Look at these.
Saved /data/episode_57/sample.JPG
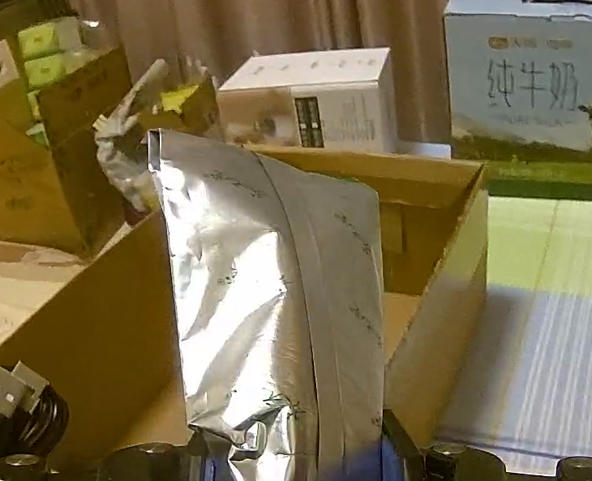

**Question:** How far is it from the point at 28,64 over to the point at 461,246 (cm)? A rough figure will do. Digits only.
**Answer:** 140

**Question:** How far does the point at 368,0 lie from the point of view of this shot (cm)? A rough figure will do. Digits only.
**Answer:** 146

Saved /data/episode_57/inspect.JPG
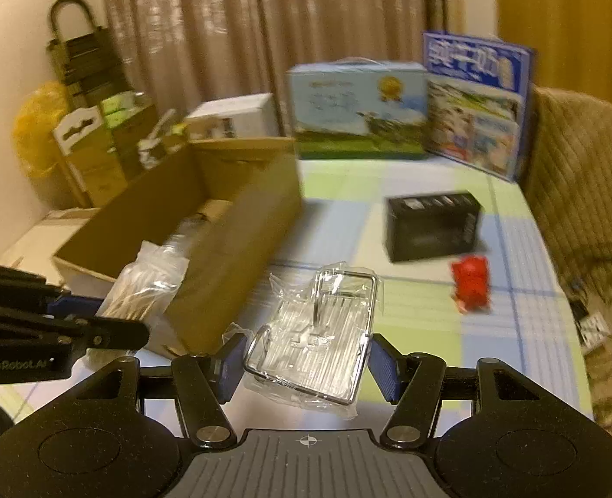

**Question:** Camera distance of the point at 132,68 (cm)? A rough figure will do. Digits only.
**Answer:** 160

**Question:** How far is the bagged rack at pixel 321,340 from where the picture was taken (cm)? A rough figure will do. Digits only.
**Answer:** 13

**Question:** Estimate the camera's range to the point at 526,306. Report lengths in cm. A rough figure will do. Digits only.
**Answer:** 34

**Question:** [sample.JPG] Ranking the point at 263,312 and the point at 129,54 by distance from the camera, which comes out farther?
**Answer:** point at 129,54

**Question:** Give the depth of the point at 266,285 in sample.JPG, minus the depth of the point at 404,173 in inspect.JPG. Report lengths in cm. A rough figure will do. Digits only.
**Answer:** -49

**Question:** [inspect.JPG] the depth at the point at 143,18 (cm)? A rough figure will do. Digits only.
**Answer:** 135

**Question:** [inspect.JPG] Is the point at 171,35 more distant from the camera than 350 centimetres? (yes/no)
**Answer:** no

